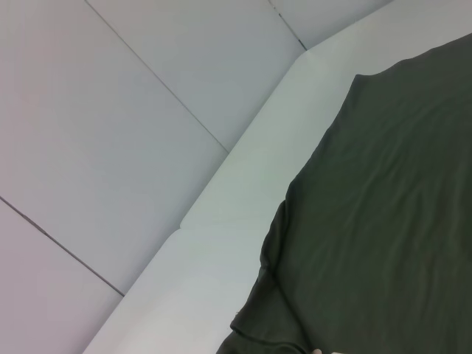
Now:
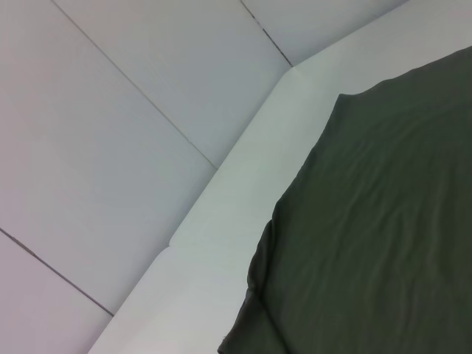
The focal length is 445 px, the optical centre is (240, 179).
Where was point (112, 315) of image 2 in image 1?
[123, 295]
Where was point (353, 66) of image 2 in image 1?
[370, 47]
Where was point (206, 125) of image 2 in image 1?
[218, 107]
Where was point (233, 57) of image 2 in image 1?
[246, 40]
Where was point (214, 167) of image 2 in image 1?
[226, 151]
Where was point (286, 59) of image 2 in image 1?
[300, 42]
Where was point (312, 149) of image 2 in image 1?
[327, 130]
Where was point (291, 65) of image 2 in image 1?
[305, 48]
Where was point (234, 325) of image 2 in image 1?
[247, 302]
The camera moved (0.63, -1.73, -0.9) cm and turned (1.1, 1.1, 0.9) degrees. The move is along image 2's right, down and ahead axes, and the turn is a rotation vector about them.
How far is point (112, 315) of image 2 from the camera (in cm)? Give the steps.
Same point in image 1: (123, 295)
Lens distortion: small
With the camera's turn undone = (123, 295) rotated by (-1.1, -1.1, -0.9) degrees = (115, 307)
Shift in y = 307 − 315 = -8 px, too small to triangulate
Depth by eye ≈ 84.9 cm
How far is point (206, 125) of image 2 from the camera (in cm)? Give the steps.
Same point in image 1: (218, 107)
Lens distortion: small
With the camera's turn undone = (218, 107) rotated by (-1.1, -1.1, -0.9) degrees = (208, 116)
Shift in y = 116 − 125 = -9 px, too small to triangulate
Depth by eye ≈ 103.1 cm
